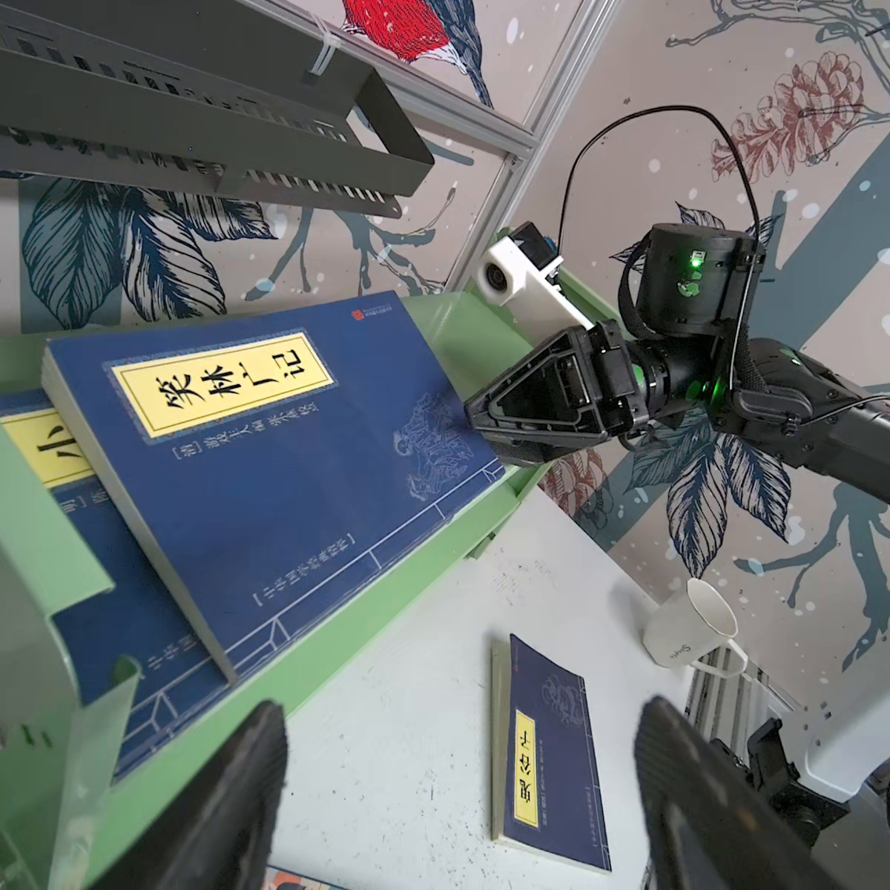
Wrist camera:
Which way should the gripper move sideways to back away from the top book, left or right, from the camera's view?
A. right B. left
A
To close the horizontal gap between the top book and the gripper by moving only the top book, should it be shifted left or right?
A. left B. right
B
